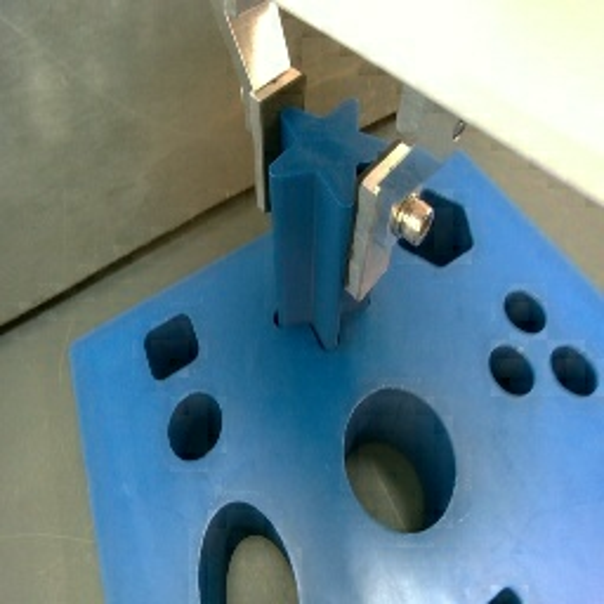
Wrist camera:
camera to the surface at (64, 440) distance pls
In cm, please.
roughly 20.9 centimeters
camera to the surface at (383, 364) distance pls
In cm, please.
roughly 16.4 centimeters
camera to the surface at (161, 425) distance pls
In cm, please.
roughly 15.6 centimeters
camera to the surface at (234, 343) distance pls
In cm, please.
roughly 17.2 centimeters
camera to the surface at (20, 465) distance pls
In cm, please.
roughly 20.3 centimeters
camera to the surface at (274, 116) distance pls
In cm, please.
roughly 13.7 centimeters
What is the depth value of the surface at (406, 187), in cm?
roughly 11.0 centimeters
